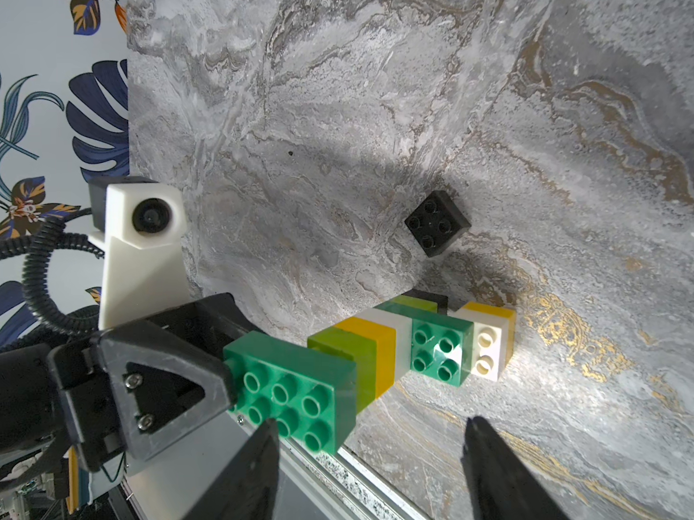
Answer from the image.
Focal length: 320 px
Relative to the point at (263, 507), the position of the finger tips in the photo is higher.
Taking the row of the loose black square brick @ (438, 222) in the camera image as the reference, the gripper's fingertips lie below it.
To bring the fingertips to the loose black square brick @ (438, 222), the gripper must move 40 millimeters right, 10 millimeters up and 140 millimeters forward.
